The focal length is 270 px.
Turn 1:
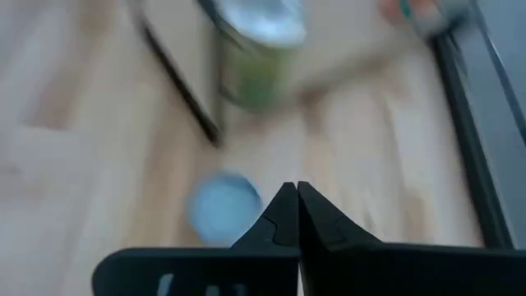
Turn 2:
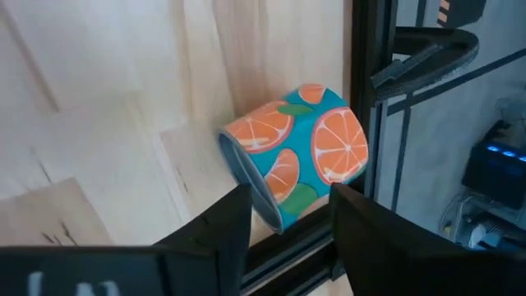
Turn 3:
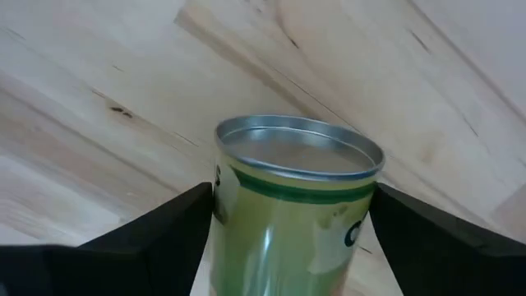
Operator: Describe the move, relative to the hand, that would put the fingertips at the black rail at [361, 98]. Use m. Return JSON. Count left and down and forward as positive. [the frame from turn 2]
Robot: {"left_m": -0.058, "down_m": -0.022, "forward_m": 0.098}
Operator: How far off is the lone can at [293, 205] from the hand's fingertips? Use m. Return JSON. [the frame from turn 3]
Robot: {"result_m": 0.029}
